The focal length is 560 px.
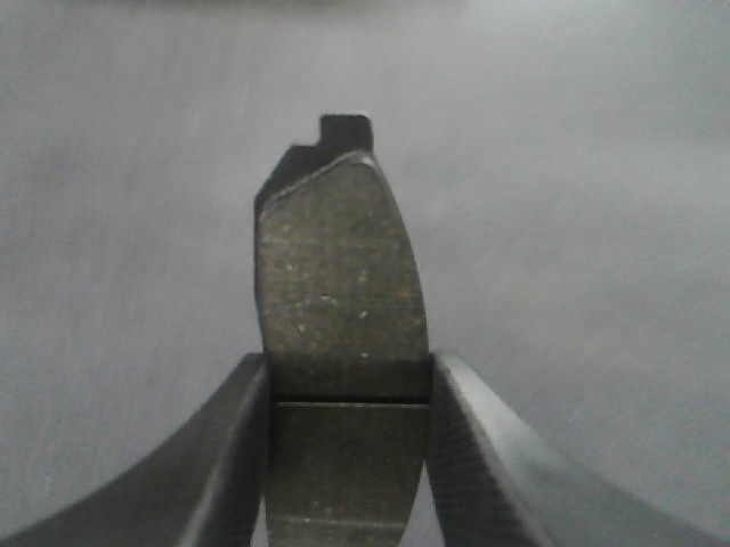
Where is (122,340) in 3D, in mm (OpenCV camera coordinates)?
(-143, 57, 355)

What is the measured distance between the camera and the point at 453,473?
100 mm

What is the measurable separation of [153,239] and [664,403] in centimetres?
36.1

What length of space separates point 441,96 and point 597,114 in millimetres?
164

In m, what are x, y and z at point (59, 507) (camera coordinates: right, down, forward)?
(-0.148, 0.132, 0.289)

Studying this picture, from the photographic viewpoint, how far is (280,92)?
555 millimetres

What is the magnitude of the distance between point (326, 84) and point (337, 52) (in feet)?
0.227

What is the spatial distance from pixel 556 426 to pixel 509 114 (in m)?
0.340

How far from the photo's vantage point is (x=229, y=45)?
609 mm

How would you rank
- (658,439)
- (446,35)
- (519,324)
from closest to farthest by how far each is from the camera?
(658,439)
(519,324)
(446,35)

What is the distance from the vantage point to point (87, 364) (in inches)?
13.48

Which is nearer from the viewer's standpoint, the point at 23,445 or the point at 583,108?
the point at 23,445

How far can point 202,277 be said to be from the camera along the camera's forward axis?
15.39 inches

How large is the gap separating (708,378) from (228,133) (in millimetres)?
415

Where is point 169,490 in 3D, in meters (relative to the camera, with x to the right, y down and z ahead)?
(-0.023, 0.031, 0.073)

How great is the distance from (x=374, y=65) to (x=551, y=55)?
0.225 meters

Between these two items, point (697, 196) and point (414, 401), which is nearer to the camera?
point (414, 401)

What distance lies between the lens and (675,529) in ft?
0.211

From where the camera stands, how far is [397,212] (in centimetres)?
11.6

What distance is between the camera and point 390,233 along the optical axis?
11.6 centimetres

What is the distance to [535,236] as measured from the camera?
45.4 centimetres

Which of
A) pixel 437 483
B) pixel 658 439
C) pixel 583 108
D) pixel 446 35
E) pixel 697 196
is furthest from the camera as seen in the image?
pixel 446 35
